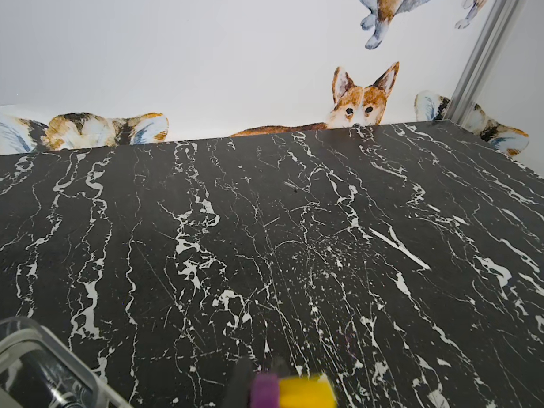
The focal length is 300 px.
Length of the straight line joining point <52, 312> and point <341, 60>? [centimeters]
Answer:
I'd say 57.2 cm.
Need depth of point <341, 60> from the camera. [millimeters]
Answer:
Its depth is about 572 mm.
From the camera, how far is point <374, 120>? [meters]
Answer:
The depth is 0.671 m.
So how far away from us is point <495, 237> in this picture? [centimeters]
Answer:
That's 40.0 cm.
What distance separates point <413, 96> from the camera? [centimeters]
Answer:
About 66.5 cm.
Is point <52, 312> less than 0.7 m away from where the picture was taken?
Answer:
Yes.
